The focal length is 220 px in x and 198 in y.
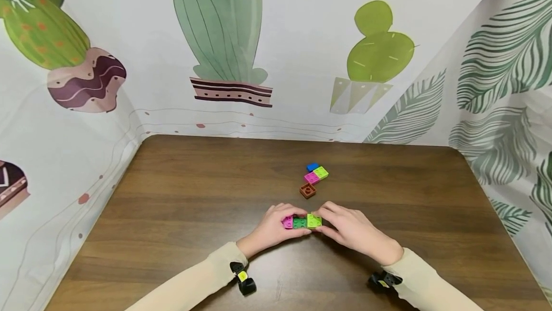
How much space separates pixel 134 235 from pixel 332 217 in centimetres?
45.6

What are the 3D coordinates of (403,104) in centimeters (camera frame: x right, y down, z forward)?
(31.7, -14.1, 54.2)

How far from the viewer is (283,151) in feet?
2.294

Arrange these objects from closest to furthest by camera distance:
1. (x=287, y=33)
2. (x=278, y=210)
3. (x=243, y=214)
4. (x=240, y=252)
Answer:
(x=287, y=33) → (x=240, y=252) → (x=278, y=210) → (x=243, y=214)

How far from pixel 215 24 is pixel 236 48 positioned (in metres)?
0.054

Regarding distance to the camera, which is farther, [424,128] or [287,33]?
[424,128]

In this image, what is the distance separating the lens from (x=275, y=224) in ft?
1.582

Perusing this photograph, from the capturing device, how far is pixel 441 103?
53.6cm

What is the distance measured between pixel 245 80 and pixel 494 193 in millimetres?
714

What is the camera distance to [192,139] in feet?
2.401

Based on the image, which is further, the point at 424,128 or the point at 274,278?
the point at 424,128

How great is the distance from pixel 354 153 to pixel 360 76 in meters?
0.297

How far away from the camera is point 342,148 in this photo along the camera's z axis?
70.8 centimetres

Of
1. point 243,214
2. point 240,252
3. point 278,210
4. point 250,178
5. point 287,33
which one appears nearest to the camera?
point 287,33

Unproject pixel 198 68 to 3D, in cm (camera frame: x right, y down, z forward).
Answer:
(-16.4, -20.6, 48.5)

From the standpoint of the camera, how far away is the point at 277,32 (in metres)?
0.396

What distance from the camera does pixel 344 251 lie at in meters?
0.505

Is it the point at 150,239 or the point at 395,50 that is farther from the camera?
the point at 150,239

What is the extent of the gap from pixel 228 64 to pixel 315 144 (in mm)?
372

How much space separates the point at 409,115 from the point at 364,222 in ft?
1.161

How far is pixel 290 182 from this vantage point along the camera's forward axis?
2.049 ft

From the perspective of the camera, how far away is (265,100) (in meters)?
0.553

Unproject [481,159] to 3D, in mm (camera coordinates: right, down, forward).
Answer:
(575, 14, 604)
